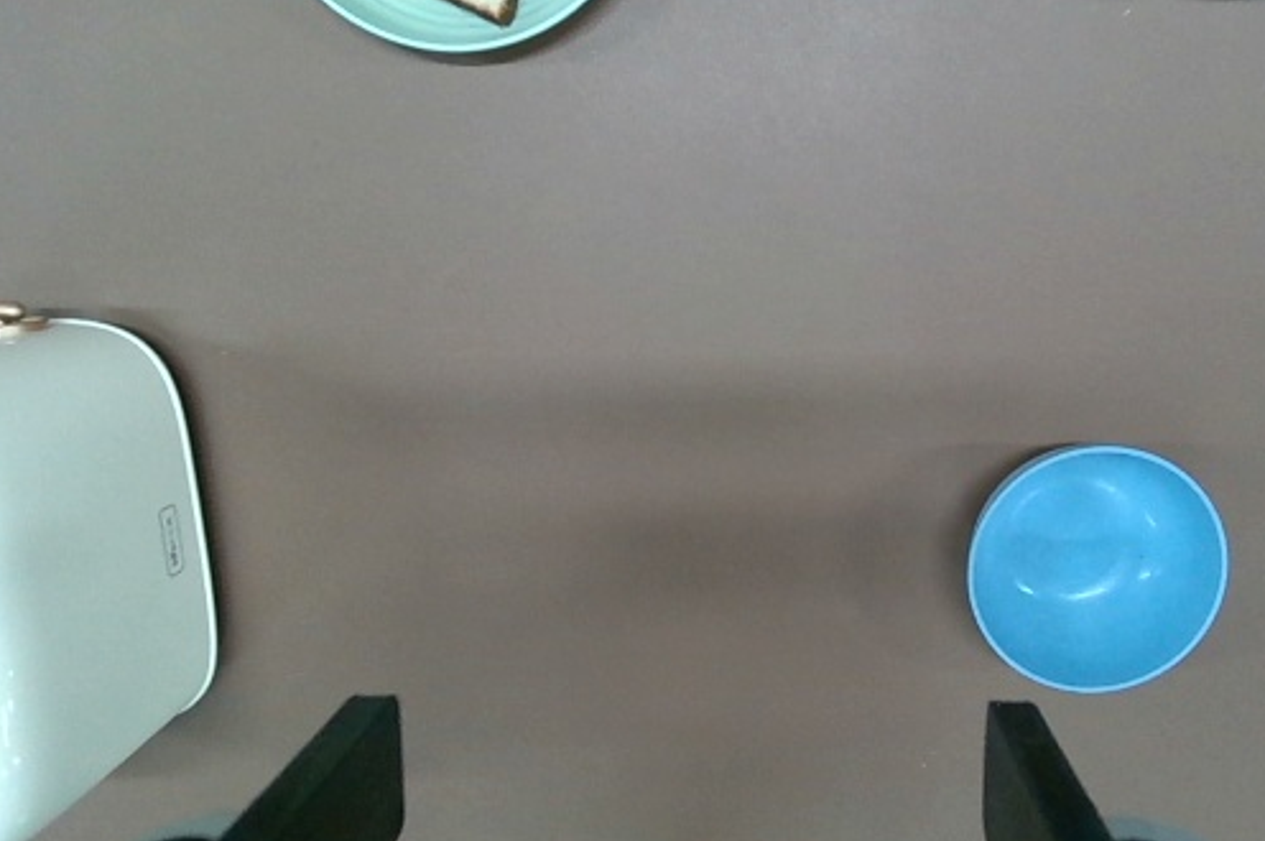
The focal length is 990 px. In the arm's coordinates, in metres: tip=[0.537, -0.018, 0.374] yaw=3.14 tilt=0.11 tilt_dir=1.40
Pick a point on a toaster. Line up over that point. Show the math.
Toaster: pixel (75, 587)
Going straight down, the gripper lands at: (754, 327)
Offset right in the picture ≈ -0.306 m
Offset up in the picture ≈ -0.091 m
Picture right, in the arm's axes = (cos(yaw), sin(yaw)) = (cos(3.14), sin(3.14)) = (-1.000, 0.002)
Picture up, in the arm's axes = (-sin(yaw), cos(yaw)) = (-0.002, -1.000)
Move = offset right × picture right + offset up × picture up = -0.306 × (-1.000, 0.002) + (-0.091) × (-0.002, -1.000) = (0.306, 0.090) m
New position = tip + move = (0.537, -0.018) + (0.306, 0.090) = (0.843, 0.072) m
Length of the move = √(0.306² + 0.090²) = 0.319 m
Lined up before moving (within 0.02 m)? 0.319 ≥ 0.02, so no
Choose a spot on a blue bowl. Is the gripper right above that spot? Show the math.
Blue bowl: pixel (1100, 549)
Going straight down, the gripper lands at: (754, 327)
Offset right in the picture ≈ 0.191 m
Offset up in the picture ≈ -0.128 m
Picture right, in the arm's axes = (cos(yaw), sin(yaw)) = (cos(3.14), sin(3.14)) = (-1.000, 0.002)
Picture up, in the arm's axes = (-sin(yaw), cos(yaw)) = (-0.002, -1.000)
Move = offset right × picture right + offset up × picture up = 0.191 × (-1.000, 0.002) + (-0.128) × (-0.002, -1.000) = (-0.191, 0.128) m
New position = tip + move = (0.537, -0.018) + (-0.191, 0.128) = (0.346, 0.110) m
Length of the move = √((-0.191)² + 0.128²) = 0.230 m
Lined up (within 0.02 m)? 0.230 ≥ 0.02, so no
